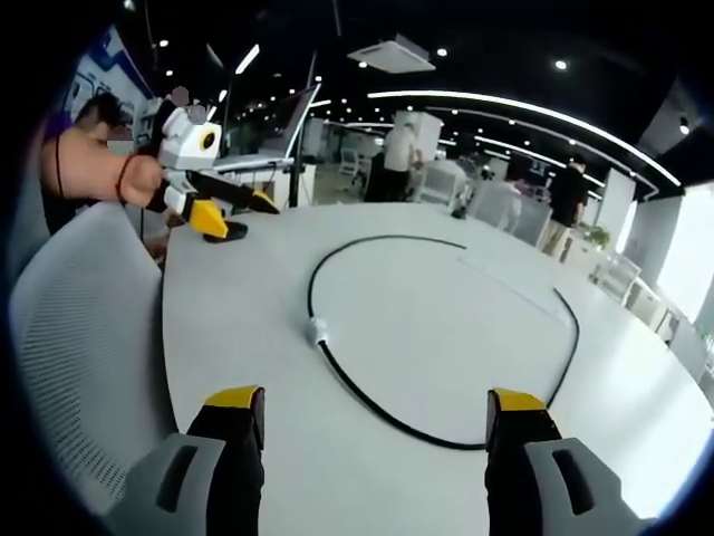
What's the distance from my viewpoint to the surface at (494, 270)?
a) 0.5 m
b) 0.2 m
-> a)
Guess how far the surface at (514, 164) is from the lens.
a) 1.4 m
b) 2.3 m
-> b)
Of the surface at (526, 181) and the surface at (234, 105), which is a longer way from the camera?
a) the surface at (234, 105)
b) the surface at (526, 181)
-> a)
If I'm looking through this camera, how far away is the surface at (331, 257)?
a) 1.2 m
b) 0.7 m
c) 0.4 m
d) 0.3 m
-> c)
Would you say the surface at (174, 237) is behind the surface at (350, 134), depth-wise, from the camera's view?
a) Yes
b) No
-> b)
